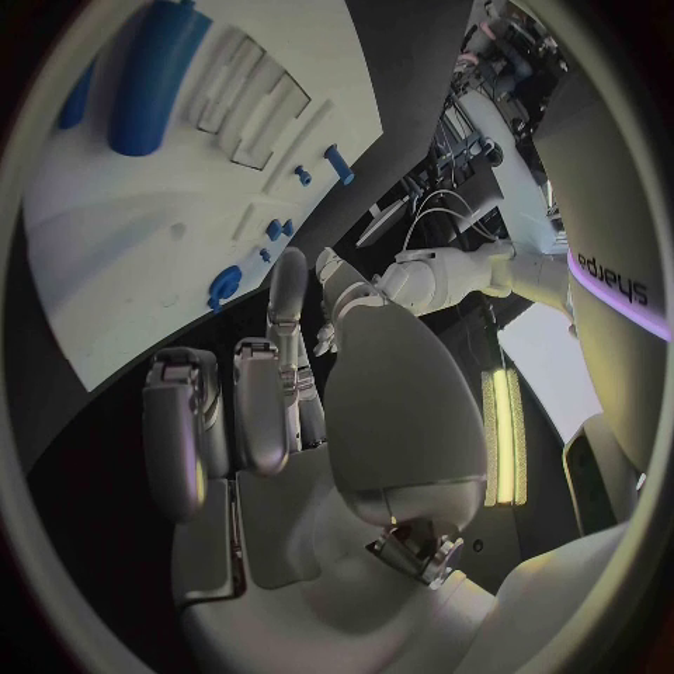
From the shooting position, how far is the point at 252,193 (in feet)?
0.570

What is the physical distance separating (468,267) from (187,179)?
0.497m

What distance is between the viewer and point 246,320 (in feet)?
1.572

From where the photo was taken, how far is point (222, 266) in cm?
24.3

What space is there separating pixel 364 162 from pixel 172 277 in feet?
1.170

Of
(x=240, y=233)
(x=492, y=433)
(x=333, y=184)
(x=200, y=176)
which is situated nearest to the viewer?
(x=200, y=176)

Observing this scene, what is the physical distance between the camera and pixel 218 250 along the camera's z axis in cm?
20.7

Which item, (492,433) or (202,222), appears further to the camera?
(492,433)

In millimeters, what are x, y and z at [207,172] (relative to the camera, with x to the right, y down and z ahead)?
(-100, -106, 110)

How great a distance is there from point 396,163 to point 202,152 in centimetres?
49.8

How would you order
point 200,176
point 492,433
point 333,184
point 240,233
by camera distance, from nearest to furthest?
point 200,176 < point 240,233 < point 333,184 < point 492,433

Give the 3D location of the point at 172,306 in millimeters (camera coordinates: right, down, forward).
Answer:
(-218, -33, 202)

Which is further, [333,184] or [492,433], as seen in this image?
[492,433]

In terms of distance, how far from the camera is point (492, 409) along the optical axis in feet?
1.562

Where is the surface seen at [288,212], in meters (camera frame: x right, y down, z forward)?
(-0.066, -0.152, 0.260)

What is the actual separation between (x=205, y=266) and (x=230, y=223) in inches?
2.36

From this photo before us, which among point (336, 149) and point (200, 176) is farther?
point (336, 149)

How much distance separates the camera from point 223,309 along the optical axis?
1.342ft

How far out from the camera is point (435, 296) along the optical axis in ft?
1.125

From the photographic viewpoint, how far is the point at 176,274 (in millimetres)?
168

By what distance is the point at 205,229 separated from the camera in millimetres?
160

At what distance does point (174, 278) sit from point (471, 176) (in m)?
1.777

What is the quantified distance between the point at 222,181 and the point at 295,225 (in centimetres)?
20.0
